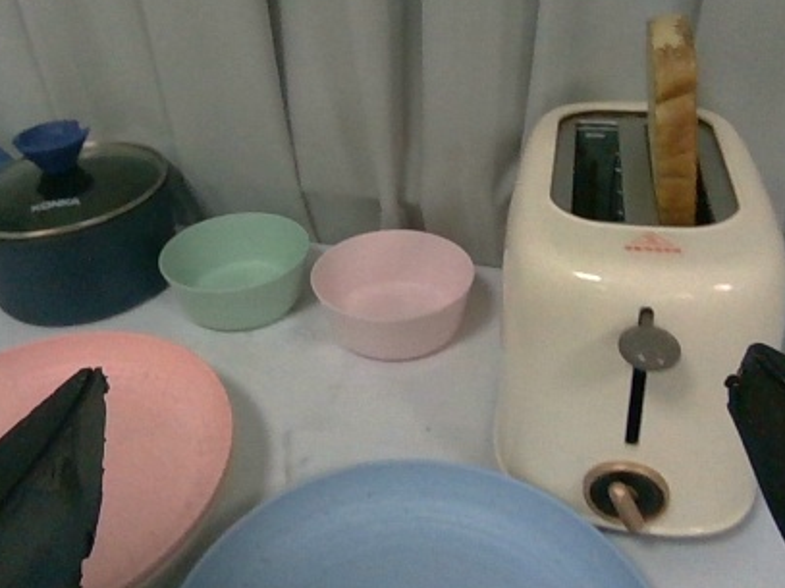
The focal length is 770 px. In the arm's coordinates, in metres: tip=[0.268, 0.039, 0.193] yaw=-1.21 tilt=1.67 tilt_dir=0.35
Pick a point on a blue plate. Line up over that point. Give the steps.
Blue plate: at (392, 556)
Where the gripper would land: below the image
Gap right in the image ≈ 0.005 m
Gap up in the image ≈ 0.203 m
Image right, in the arm's axes = (cos(yaw), sin(yaw)) = (cos(-1.21), sin(-1.21)) = (0.353, -0.936)
Image up, in the arm's axes = (-sin(yaw), cos(yaw)) = (0.936, 0.353)
Move = gap right × image right + gap up × image up = 0.005 × (0.353, -0.936) + 0.203 × (0.936, 0.353) = (0.192, 0.067) m
New position = tip + move = (0.268, 0.039) + (0.192, 0.067) = (0.460, 0.106) m
Distance to move = √(0.192² + 0.067²) = 0.203 m
Lined up before moving (within 0.02 m)? 0.203 ≥ 0.02, so no
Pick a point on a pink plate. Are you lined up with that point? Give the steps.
Pink plate: at (168, 411)
Where the gripper would land: below the image
Gap right in the image ≈ -0.132 m
Gap up in the image ≈ 0.316 m
Image right, in the arm's axes = (cos(yaw), sin(yaw)) = (cos(-1.21), sin(-1.21)) = (0.353, -0.936)
Image up, in the arm's axes = (-sin(yaw), cos(yaw)) = (0.936, 0.353)
Move = gap right × image right + gap up × image up = -0.132 × (0.353, -0.936) + 0.316 × (0.936, 0.353) = (0.249, 0.235) m
New position = tip + move = (0.268, 0.039) + (0.249, 0.235) = (0.517, 0.274) m
Distance to move = √(0.249² + 0.235²) = 0.342 m
Lined up (within 0.02 m)? 0.342 ≥ 0.02, so no
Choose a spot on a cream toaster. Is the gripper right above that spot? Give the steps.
Cream toaster: at (631, 315)
Where the gripper would land: below the image
Gap right in the image ≈ 0.115 m
Gap up in the image ≈ 0.202 m
Image right, in the arm's axes = (cos(yaw), sin(yaw)) = (cos(-1.21), sin(-1.21)) = (0.353, -0.936)
Image up, in the arm's axes = (-sin(yaw), cos(yaw)) = (0.936, 0.353)
Move = gap right × image right + gap up × image up = 0.115 × (0.353, -0.936) + 0.202 × (0.936, 0.353) = (0.230, -0.036) m
New position = tip + move = (0.268, 0.039) + (0.230, -0.036) = (0.498, 0.003) m
Distance to move = √(0.230² + (-0.036)²) = 0.233 m
Lined up (within 0.02 m)? 0.233 ≥ 0.02, so no
